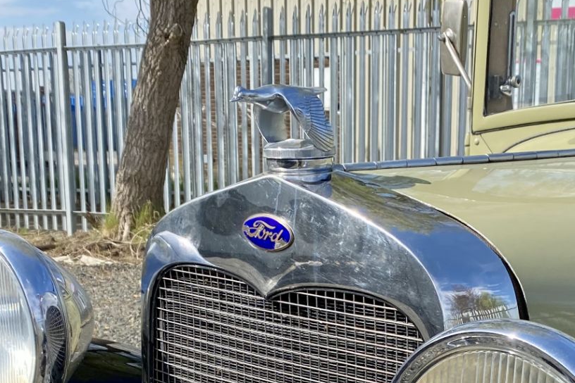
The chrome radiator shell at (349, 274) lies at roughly 1.182 metres from the camera.
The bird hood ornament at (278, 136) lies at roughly 1.261 metres from the camera.
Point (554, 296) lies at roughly 1.133 metres from the camera.
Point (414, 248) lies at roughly 1.133 metres from the camera.
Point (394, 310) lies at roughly 1.163 metres from the camera.
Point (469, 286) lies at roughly 1.116 metres from the camera.
